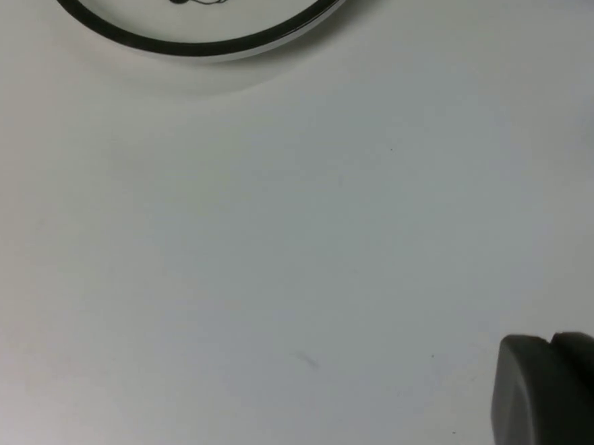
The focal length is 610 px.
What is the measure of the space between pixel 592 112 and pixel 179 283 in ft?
0.71

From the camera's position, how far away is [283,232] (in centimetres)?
28.9

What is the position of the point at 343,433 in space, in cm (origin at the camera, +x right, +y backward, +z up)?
(2.0, -25.9, -9.0)

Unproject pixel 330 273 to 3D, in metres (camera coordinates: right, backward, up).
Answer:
(0.015, -0.281, -0.024)

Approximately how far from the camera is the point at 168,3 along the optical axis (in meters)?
0.33

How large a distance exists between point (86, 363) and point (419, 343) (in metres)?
0.15

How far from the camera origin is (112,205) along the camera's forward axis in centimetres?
29.8

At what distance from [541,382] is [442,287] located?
181 mm

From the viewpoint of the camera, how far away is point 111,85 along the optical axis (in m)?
0.32

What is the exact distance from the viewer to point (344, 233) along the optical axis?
0.940ft

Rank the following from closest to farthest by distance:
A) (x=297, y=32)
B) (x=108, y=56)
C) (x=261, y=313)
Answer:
(x=261, y=313)
(x=297, y=32)
(x=108, y=56)

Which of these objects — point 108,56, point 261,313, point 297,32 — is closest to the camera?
point 261,313

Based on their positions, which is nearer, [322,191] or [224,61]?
[322,191]

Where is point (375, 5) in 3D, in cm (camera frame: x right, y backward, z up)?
(4.2, -32.5, 11.6)

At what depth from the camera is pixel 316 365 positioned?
0.27m

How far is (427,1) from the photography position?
324mm

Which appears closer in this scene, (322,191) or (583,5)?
(322,191)

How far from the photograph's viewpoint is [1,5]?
1.113ft

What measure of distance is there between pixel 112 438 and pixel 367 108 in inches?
7.66

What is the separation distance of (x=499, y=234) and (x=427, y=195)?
0.125 feet

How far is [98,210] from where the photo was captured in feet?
0.98

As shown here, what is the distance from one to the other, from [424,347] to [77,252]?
167mm

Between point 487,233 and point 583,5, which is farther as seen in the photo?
point 583,5
